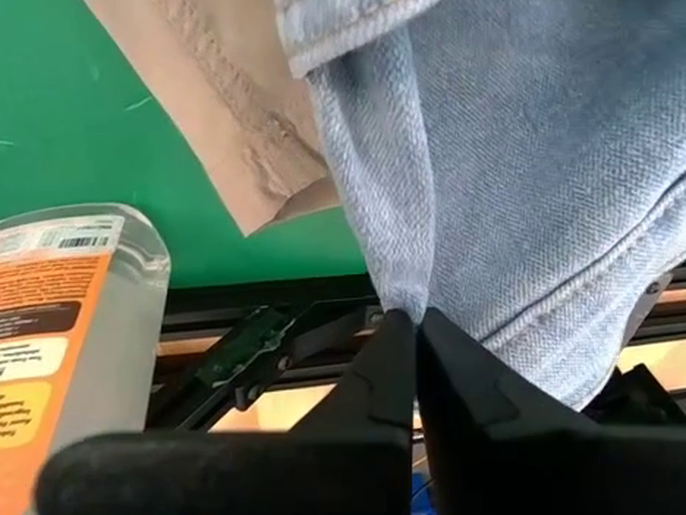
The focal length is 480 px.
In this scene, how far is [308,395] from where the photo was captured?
0.304 metres

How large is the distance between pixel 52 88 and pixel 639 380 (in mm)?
266

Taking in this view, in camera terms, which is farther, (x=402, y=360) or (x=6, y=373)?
(x=6, y=373)

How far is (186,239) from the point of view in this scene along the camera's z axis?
0.221 m

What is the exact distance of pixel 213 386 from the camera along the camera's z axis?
0.202 meters

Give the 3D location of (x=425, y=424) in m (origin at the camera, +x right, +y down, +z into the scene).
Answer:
(0.016, 0.032, 0.089)

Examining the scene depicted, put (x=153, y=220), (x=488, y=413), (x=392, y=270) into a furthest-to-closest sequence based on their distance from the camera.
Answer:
1. (x=153, y=220)
2. (x=392, y=270)
3. (x=488, y=413)

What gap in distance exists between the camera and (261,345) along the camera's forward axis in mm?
218

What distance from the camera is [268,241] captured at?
0.228m

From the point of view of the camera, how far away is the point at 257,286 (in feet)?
0.806

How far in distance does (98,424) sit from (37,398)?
0.018 metres

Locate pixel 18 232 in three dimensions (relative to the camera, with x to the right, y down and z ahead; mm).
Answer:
(-125, -10, 188)

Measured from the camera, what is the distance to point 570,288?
0.130 meters

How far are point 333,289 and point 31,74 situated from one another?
15.2 centimetres

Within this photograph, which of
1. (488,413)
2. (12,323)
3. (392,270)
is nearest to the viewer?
(488,413)

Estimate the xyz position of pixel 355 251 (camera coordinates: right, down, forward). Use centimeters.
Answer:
(0.7, -0.3, 24.0)

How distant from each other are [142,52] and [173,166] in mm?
48

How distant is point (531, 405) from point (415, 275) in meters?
0.050

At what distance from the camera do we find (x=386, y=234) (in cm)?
10.9

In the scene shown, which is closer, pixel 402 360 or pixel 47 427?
pixel 402 360

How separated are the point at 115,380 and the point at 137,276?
4.6 cm

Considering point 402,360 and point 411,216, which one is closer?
point 402,360

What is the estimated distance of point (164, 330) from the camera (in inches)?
9.56
